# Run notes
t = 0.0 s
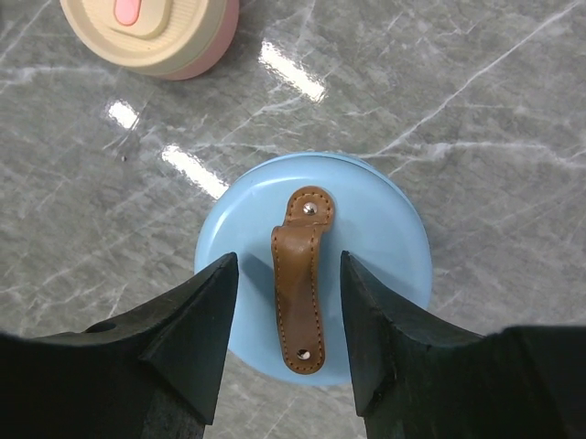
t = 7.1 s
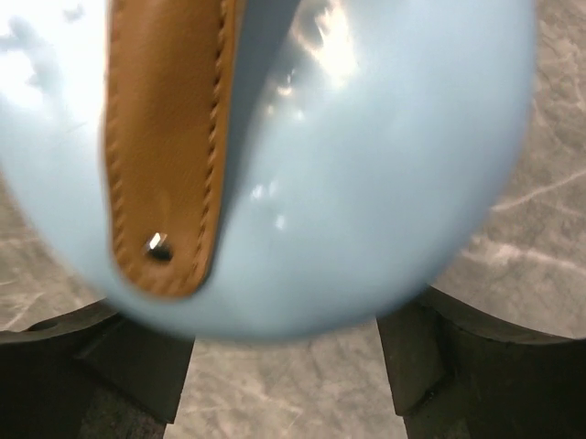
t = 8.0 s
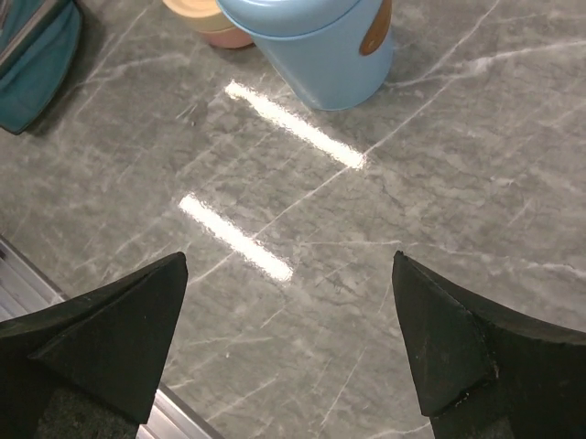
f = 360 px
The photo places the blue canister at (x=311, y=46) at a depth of 8.7 in.
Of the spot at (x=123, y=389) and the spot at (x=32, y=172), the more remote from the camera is the spot at (x=32, y=172).
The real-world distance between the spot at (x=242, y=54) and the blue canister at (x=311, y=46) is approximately 7.0 in.
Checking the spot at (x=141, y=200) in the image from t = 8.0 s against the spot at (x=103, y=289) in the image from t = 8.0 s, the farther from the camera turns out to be the spot at (x=141, y=200) in the image from t = 8.0 s.
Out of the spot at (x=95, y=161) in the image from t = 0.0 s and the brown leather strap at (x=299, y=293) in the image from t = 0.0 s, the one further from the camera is the spot at (x=95, y=161) in the image from t = 0.0 s.
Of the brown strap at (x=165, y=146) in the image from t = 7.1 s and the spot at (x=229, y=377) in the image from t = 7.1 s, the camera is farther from the spot at (x=229, y=377) in the image from t = 7.1 s.
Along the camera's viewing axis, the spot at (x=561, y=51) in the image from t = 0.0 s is 10.5 in out.
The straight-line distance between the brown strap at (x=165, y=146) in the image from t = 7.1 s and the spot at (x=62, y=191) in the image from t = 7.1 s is 1.0 in.
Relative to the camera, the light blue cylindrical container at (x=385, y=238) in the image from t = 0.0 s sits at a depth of 5.9 in.
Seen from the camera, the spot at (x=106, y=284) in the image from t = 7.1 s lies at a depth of 2.8 in.
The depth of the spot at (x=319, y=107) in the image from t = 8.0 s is 13.4 in.
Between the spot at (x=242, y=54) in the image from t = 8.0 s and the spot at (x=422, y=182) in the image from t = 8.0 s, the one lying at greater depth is the spot at (x=242, y=54) in the image from t = 8.0 s.
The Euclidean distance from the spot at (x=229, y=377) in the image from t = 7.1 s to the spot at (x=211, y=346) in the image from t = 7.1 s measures 1.1 in.
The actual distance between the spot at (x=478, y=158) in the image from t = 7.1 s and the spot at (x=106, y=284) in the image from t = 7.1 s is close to 2.9 in.
